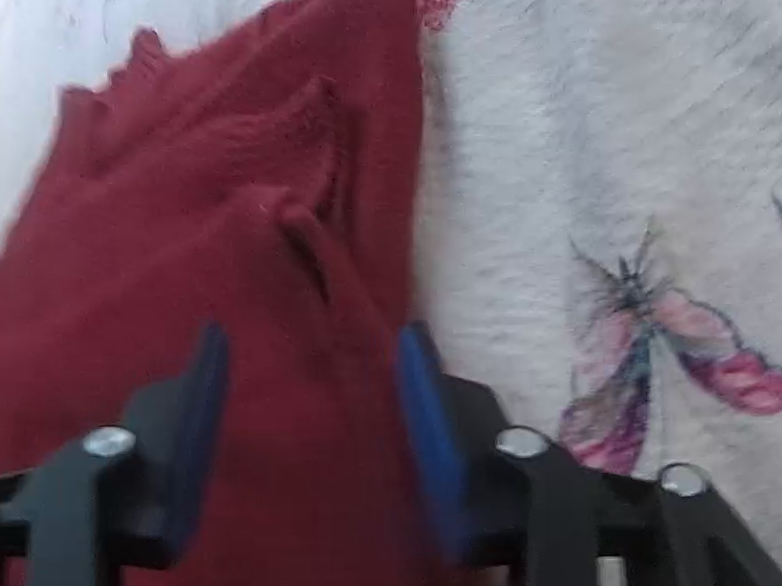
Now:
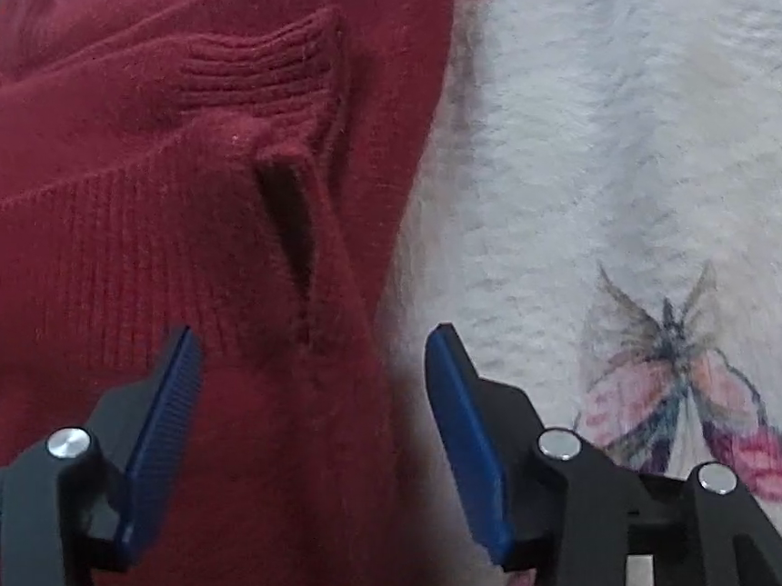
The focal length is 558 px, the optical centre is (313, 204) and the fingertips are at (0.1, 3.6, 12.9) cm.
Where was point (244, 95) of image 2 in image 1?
[272, 164]
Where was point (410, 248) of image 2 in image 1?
[425, 258]
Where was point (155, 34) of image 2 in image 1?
[197, 122]
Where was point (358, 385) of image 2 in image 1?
[382, 382]
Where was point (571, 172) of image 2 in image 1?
[536, 165]
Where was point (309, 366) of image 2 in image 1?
[345, 374]
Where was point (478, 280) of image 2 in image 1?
[477, 272]
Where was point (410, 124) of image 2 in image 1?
[399, 159]
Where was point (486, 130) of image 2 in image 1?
[462, 146]
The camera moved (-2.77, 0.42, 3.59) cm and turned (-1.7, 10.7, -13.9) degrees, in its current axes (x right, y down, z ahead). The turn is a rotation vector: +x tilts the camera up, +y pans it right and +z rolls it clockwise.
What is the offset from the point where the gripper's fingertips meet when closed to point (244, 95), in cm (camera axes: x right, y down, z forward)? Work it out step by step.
Same point in image 1: (272, 164)
Lens distortion: small
Without the rotation = (272, 164) rotated by (1.7, -10.7, 13.9) degrees = (179, 124)
Shift in x = 179 − 244 = -65 px
Pixels from centre = 179 − 313 = -134 px
Depth = (focal length × move right − pixels from centre × move ahead) / shift = (558 × (-2.77) − (-134) × 3.59) / (-65) = (-1545.66 − (-481.06)) / (-65) = -1064.6 / (-65) = 16.4 cm
Right of the camera = (x − centre x) × depth / focal length = (244 − 313) × 16.4 / 558 = -2.0 cm
Down from the camera = (y − centre y) × depth / focal length = (95 − 204) × 16.4 / 558 = -3.2 cm
Offset = (right, down, depth) − fingertips = (-2.0, -3.2, 16.4) − (0.1, 3.6, 12.9) = (-2.1, -6.8, 3.5) cm
Between the fingers? no
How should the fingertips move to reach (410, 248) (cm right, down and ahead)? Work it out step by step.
Same point in image 1: (425, 258)
Lens distortion: small
Without the rotation = (425, 258) rotated by (1.7, -10.7, 13.9) degrees = (306, 253)
Shift in x = 306 − 410 = -104 px
Pixels from centre = 306 − 313 = -7 px
Depth = (focal length × move right − pixels from centre × move ahead) / shift = (558 × (-2.77) − (-7) × 3.59) / (-104) = (-1545.66 − (-25.13)) / (-104) = -1520.53 / (-104) = 14.6 cm
Right of the camera = (x − centre x) × depth / focal length = (410 − 313) × 14.6 / 558 = 2.5 cm
Down from the camera = (y − centre y) × depth / focal length = (248 − 204) × 14.6 / 558 = 1.2 cm
Offset = (right, down, depth) − fingertips = (2.5, 1.2, 14.6) − (0.1, 3.6, 12.9) = (2.4, -2.4, 1.7) cm
Between the fingers? no
